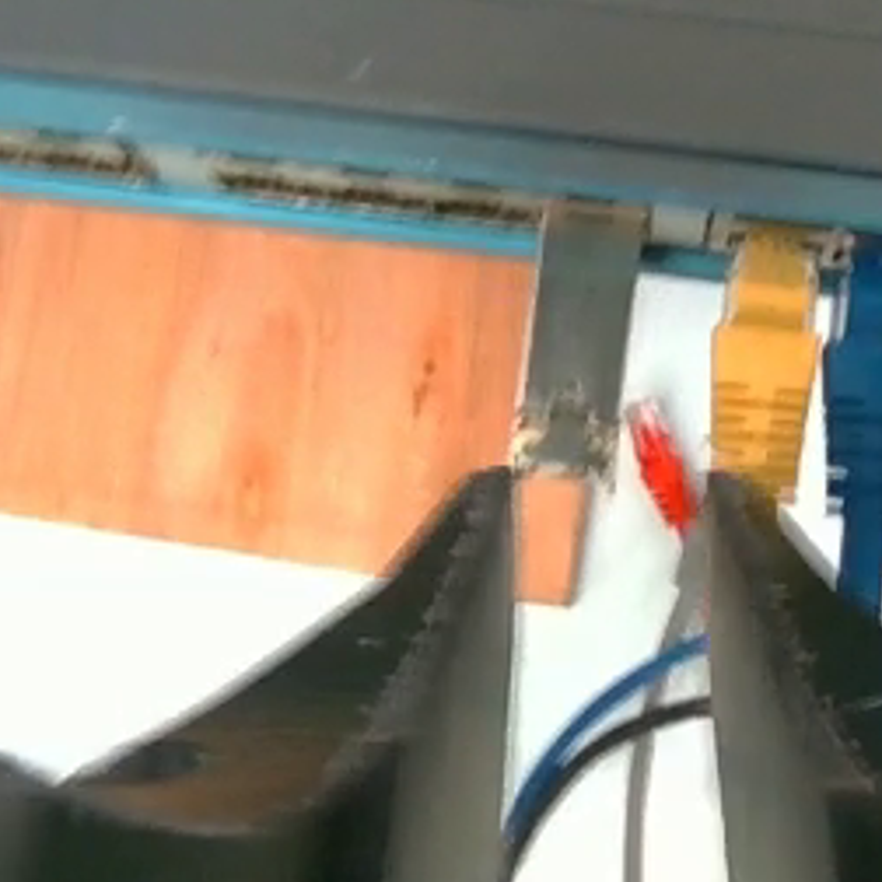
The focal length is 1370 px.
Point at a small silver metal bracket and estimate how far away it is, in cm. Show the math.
Position in the image: (586, 260)
Opposite edges: (560, 472), (597, 205)
Apparent size = √((597 - 560)² + (472 - 205)²) = 270 px
Real size ≈ 3.5 cm
Depth = focal length · real size / apparent size = 1370 · 3.5 / 270 = 17.8 cm
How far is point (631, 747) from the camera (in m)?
0.432
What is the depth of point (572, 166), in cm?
16.9
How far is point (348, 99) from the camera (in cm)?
16.5
